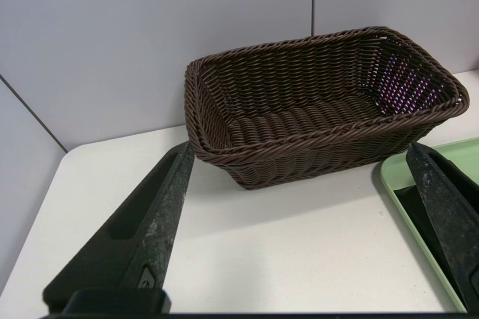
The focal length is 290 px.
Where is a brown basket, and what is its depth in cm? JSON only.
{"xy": [305, 106], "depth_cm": 44.5}
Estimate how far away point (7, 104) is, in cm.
36.1
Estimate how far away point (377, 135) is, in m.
0.287
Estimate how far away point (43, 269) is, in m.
0.311
